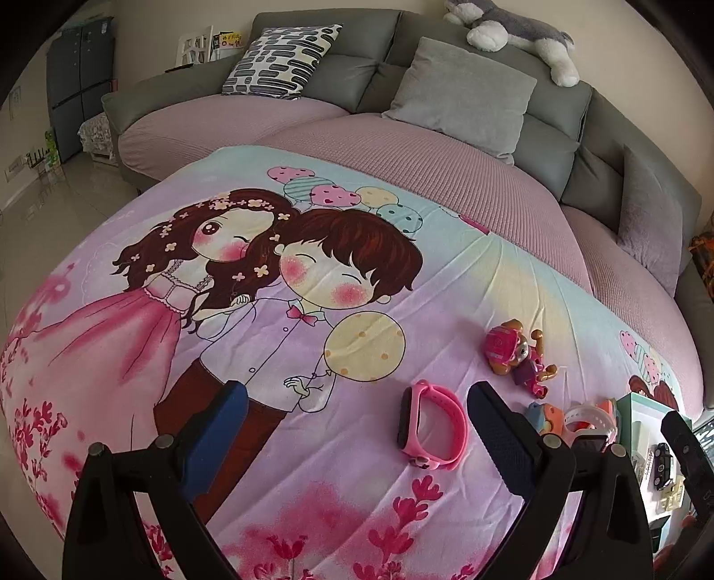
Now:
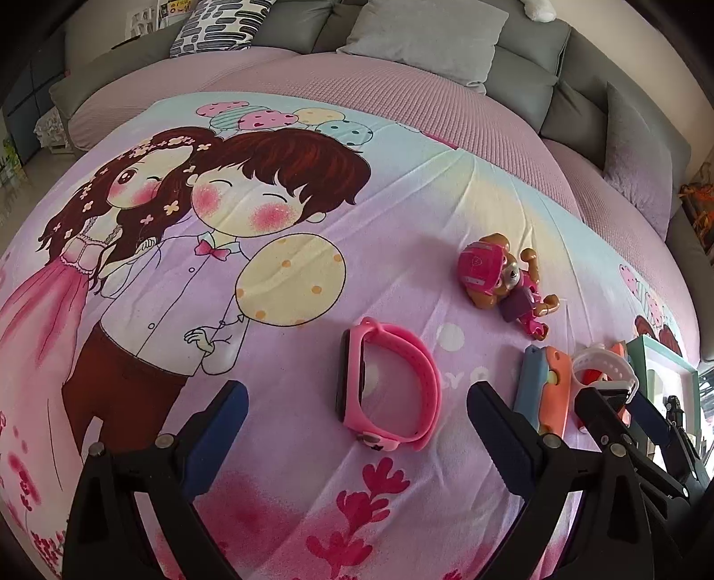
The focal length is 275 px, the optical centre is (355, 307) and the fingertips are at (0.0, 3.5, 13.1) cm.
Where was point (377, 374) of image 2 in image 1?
[425, 418]
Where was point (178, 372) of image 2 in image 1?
[278, 408]
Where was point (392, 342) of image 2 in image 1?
[437, 397]
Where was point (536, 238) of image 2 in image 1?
[546, 317]
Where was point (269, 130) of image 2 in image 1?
[338, 208]
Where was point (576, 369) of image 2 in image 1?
[568, 421]
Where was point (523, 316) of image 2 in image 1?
[529, 381]
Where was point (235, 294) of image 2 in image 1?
[323, 353]
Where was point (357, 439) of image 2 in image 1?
[410, 462]
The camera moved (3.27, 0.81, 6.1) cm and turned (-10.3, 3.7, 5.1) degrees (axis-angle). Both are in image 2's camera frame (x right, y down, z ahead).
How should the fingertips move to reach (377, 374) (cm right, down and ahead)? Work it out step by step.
In image 1: (425, 418)
Lens distortion: too large to triangulate
Depth by eye ≈ 13.7 cm
Right of the camera ≈ 1.1 cm
Down from the camera ≈ 3.5 cm
From the fingertips = (right, down, depth) - fingertips = (1.1, 3.5, 13.7) - (0.0, 3.5, 13.1) = (1.1, 0.0, 0.6) cm
Between the fingers? maybe
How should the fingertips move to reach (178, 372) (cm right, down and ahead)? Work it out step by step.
In image 1: (278, 408)
Lens distortion: too large to triangulate
Depth by eye ≈ 11.6 cm
Right of the camera ≈ -9.0 cm
Down from the camera ≈ 3.3 cm
From the fingertips = (right, down, depth) - fingertips = (-9.0, 3.3, 11.6) - (0.0, 3.5, 13.1) = (-9.0, -0.2, -1.5) cm
Between the fingers? no
